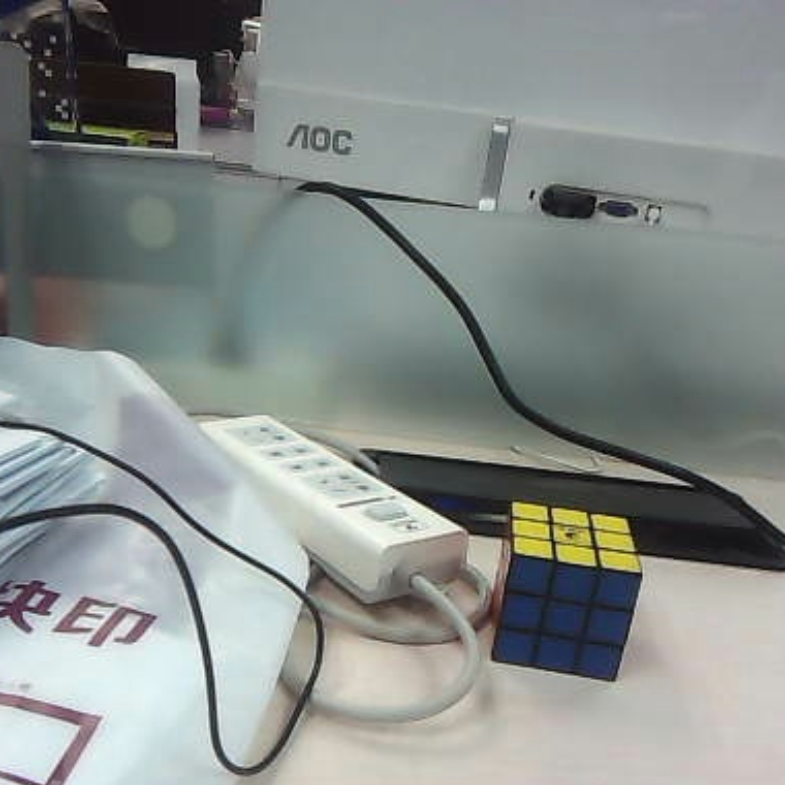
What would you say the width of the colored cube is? About 5.7 cm.
